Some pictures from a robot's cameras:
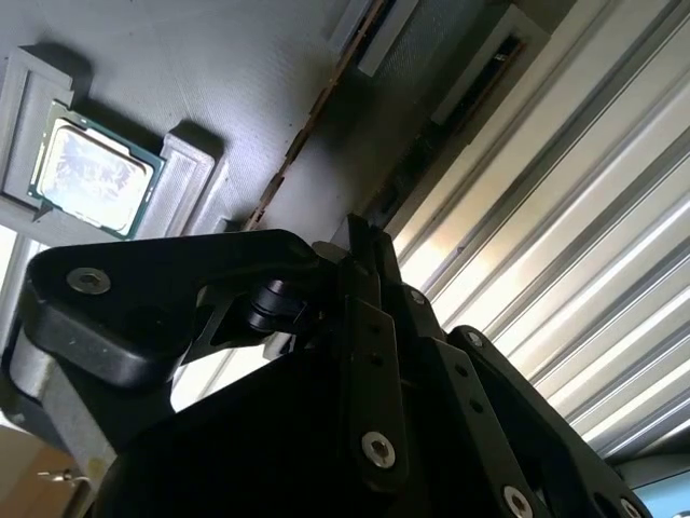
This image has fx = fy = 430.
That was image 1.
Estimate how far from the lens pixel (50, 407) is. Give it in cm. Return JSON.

{"estimate_cm": 6.9}

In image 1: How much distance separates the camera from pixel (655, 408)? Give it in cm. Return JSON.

{"estimate_cm": 23.1}

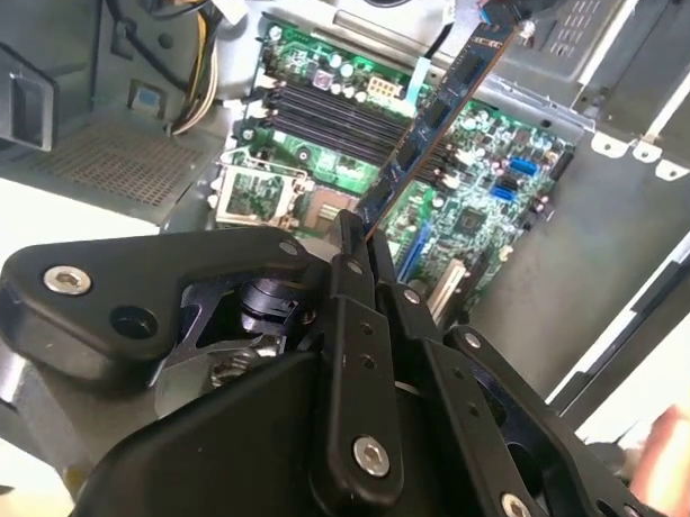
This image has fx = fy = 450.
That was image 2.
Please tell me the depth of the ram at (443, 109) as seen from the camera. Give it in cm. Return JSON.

{"estimate_cm": 13.7}

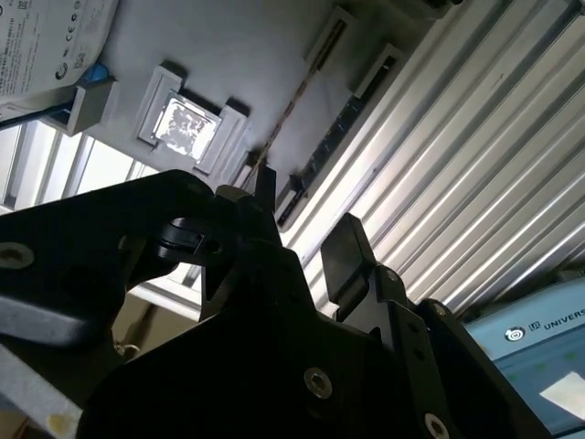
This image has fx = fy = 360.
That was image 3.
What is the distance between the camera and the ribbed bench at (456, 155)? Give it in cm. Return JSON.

{"estimate_cm": 27.3}

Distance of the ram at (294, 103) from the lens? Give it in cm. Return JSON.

{"estimate_cm": 24.5}

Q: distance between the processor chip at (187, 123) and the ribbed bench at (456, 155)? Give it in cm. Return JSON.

{"estimate_cm": 19.8}

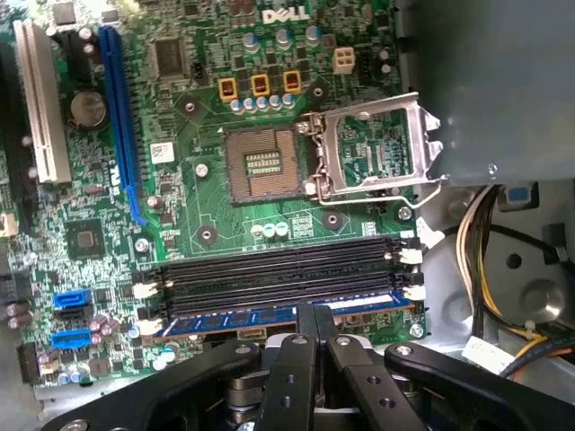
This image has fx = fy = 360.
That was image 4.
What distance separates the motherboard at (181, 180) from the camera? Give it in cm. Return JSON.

{"estimate_cm": 20.9}

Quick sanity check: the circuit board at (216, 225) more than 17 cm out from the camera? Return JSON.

{"estimate": true}

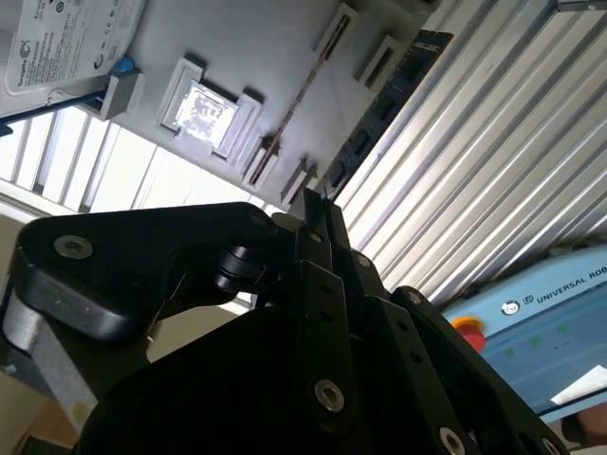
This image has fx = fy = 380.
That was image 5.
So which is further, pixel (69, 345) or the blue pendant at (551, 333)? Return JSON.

{"estimate": "blue pendant at (551, 333)"}

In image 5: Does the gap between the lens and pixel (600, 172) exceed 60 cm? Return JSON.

{"estimate": false}

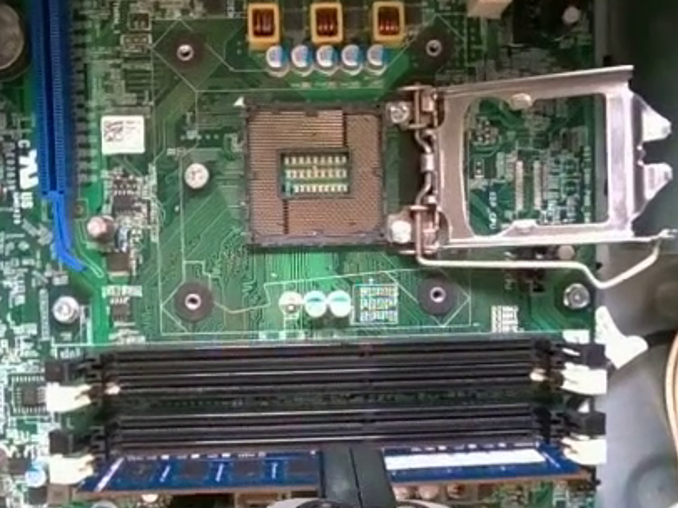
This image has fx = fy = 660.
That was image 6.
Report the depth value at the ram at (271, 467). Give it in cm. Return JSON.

{"estimate_cm": 18.3}

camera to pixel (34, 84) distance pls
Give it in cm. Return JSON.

{"estimate_cm": 19.2}

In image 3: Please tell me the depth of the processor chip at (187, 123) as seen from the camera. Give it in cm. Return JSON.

{"estimate_cm": 24.0}

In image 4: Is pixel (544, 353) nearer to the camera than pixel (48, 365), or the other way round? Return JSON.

{"estimate": "pixel (544, 353)"}

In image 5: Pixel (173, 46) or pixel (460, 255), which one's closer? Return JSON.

{"estimate": "pixel (173, 46)"}

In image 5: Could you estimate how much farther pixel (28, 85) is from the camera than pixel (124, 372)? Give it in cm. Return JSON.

{"estimate_cm": 11.1}

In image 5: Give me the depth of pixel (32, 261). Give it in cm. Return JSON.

{"estimate_cm": 6.4}

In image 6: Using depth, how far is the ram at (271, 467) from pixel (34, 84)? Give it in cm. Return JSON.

{"estimate_cm": 13.2}

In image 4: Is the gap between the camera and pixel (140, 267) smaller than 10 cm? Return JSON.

{"estimate": false}

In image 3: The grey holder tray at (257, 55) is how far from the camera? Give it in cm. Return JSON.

{"estimate_cm": 23.0}

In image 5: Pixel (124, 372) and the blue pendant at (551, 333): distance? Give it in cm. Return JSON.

{"estimate_cm": 42.5}

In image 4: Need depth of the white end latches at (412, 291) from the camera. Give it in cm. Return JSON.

{"estimate_cm": 19.7}

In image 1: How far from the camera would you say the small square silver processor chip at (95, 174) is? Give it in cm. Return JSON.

{"estimate_cm": 14.1}

